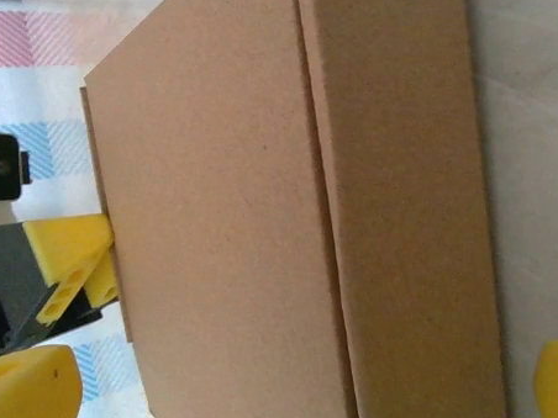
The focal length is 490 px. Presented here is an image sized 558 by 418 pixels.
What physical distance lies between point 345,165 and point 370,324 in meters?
0.029

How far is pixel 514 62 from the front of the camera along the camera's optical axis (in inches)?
3.78

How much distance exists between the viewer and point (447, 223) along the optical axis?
0.313 ft

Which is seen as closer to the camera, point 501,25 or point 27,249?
point 501,25

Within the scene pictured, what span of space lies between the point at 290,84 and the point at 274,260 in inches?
1.51

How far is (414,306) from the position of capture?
0.305 feet

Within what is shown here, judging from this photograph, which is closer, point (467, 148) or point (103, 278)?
point (467, 148)

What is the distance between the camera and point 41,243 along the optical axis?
23.8 cm

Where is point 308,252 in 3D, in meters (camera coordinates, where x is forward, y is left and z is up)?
(0.092, -0.006, -0.008)

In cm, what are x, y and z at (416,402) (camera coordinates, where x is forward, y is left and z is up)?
(9.5, -2.7, -3.8)

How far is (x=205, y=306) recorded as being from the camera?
14.9 centimetres

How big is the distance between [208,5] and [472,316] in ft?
0.290

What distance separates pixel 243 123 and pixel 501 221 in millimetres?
61

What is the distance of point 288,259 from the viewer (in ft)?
0.323

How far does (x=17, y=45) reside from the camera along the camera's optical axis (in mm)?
743

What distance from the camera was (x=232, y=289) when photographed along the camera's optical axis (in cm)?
12.8

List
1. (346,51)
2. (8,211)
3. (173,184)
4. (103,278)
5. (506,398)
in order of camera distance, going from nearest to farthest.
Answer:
(346,51)
(506,398)
(173,184)
(103,278)
(8,211)

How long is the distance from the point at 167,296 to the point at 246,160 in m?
0.097

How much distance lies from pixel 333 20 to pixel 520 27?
0.138 feet

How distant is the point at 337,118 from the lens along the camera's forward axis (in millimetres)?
81

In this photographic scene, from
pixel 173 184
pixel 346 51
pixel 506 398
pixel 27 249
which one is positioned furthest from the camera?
pixel 27 249

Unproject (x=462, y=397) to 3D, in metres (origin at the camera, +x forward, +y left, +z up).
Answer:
(0.101, -0.038, -0.039)
